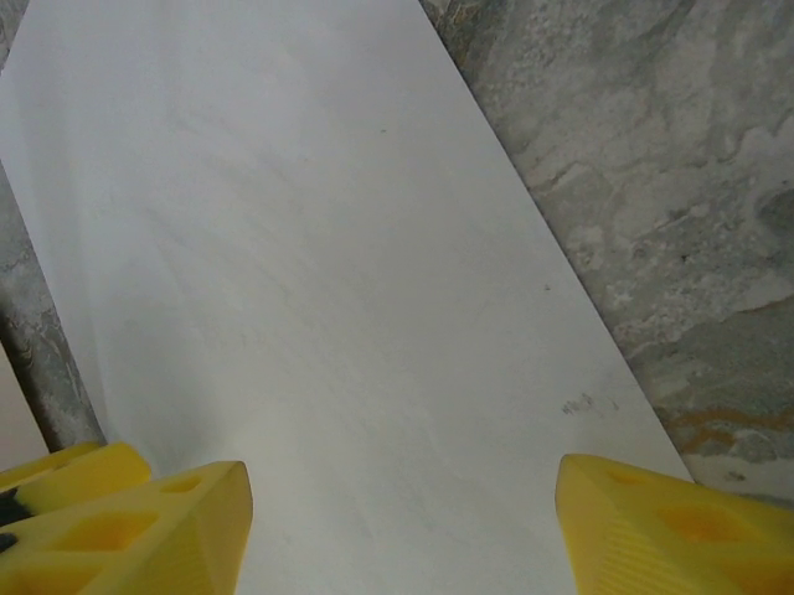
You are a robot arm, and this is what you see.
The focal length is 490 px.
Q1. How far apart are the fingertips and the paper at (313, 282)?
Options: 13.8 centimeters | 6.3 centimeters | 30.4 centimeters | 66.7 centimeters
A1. 6.3 centimeters

